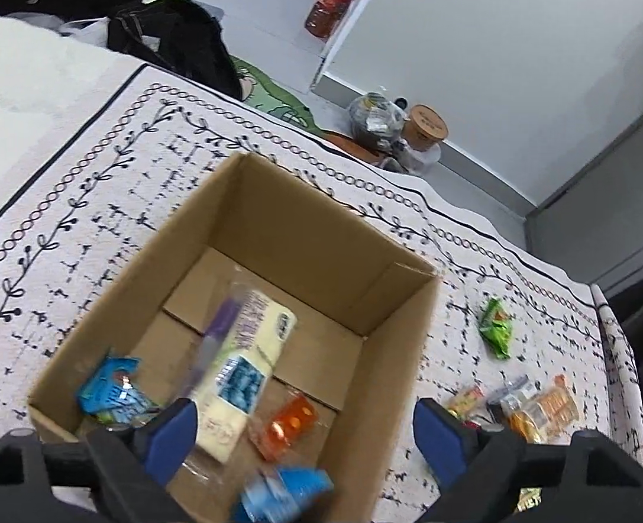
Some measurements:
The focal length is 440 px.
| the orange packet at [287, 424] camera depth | 25 centimetres |
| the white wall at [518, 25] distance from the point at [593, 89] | 31 centimetres |
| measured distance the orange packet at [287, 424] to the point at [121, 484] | 19 centimetres |
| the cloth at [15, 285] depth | 24 centimetres |
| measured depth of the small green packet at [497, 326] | 39 centimetres |
